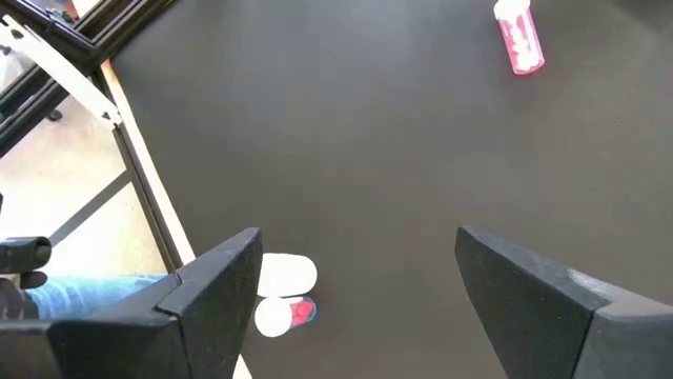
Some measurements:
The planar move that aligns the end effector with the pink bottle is 137 millimetres to the right and 76 millimetres up.
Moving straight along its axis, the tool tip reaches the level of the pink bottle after 208 millimetres.
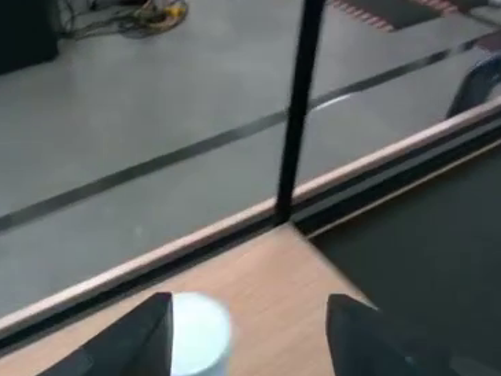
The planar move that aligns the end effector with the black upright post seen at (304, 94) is 28 millimetres to the right and 48 millimetres up.
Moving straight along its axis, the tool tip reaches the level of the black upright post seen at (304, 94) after 94 millimetres.
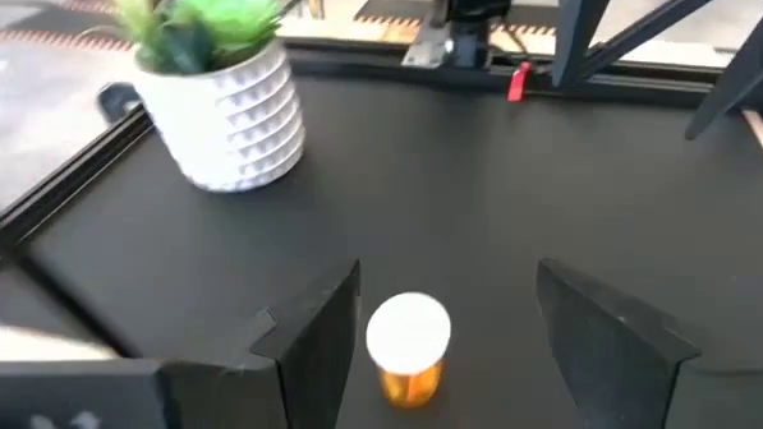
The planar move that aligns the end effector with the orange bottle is 12 millimetres to the left and 92 millimetres down.
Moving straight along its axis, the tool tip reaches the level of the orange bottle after 87 millimetres.
